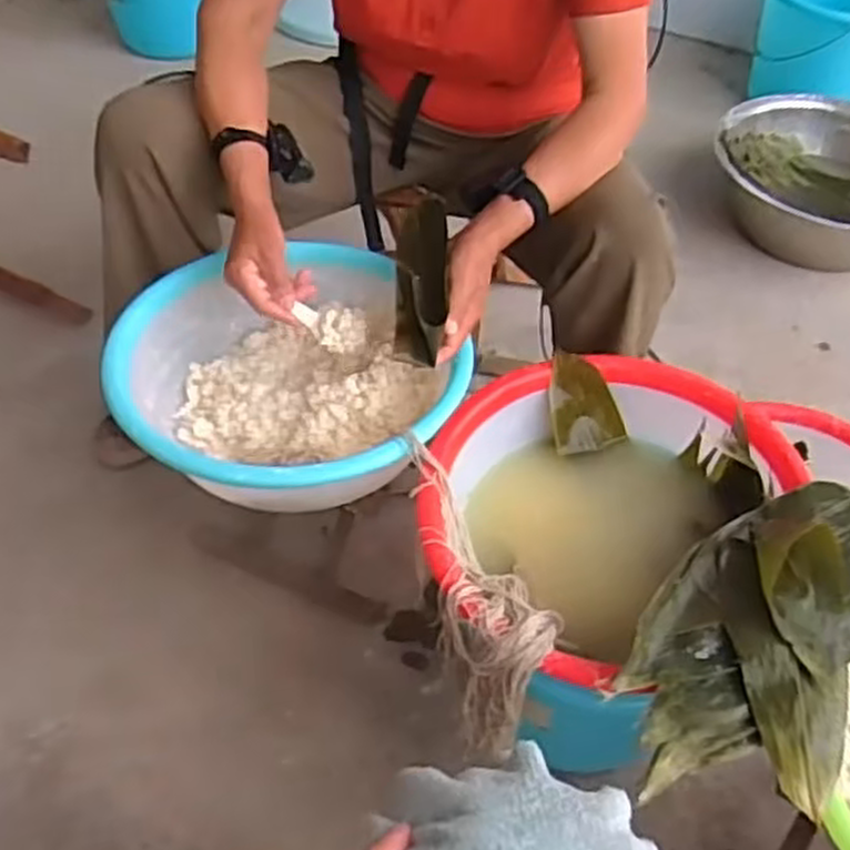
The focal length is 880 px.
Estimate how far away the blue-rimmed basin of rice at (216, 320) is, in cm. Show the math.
Edge pixels: (100, 371), (474, 371)
Physical span ≈ 40.7 cm
Span in the image = 474 - 100 = 374 px
Distance = focal length * physical span / span in the image = 880 * 40.7 / 374 = 95.8 cm
